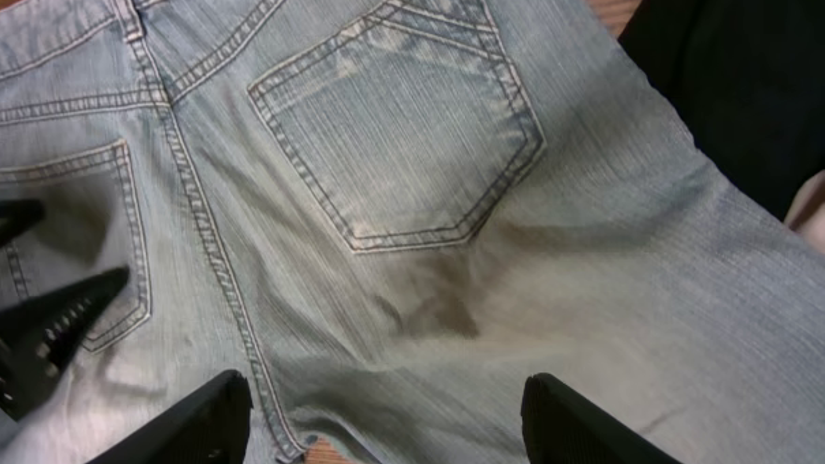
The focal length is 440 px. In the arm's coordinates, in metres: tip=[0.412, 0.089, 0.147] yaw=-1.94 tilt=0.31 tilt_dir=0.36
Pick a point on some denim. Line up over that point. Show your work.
Denim: pixel (408, 202)
Where the gripper would land: (444, 242)
Error right in the image ≈ -0.020 m
Error up in the image ≈ 0.021 m
Image right, in the arm's axes = (cos(yaw), sin(yaw)) = (cos(-1.94), sin(-1.94)) = (-0.361, -0.933)
Image up, in the arm's axes = (-sin(yaw), cos(yaw)) = (0.933, -0.361)
Move = error right * image right + error up * image up = -0.020 * (-0.361, -0.933) + 0.021 * (0.933, -0.361) = (0.027, 0.011) m
Target = tip + move = (0.412, 0.089) + (0.027, 0.011) = (0.439, 0.100) m
Distance to move = sqrt(0.027^2 + 0.011^2) = 0.029 m
Lined up to begin with (within 0.02 m)? 0.029 >= 0.02, so no
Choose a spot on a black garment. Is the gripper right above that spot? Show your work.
Black garment: pixel (726, 45)
Where the gripper would land: (444, 242)
Error right in the image ≈ 0.117 m
Error up in the image ≈ 0.095 m
Image right, in the arm's axes = (cos(yaw), sin(yaw)) = (cos(-1.94), sin(-1.94)) = (-0.361, -0.933)
Image up, in the arm's axes = (-sin(yaw), cos(yaw)) = (0.933, -0.361)
Move = error right * image right + error up * image up = 0.117 * (-0.361, -0.933) + 0.095 * (0.933, -0.361) = (0.046, -0.143) m
Target = tip + move = (0.412, 0.089) + (0.046, -0.143) = (0.458, -0.054) m
Distance to move = sqrt(0.046^2 + (-0.143)^2) = 0.150 m
Lined up (within 0.02 m)? 0.150 >= 0.02, so no
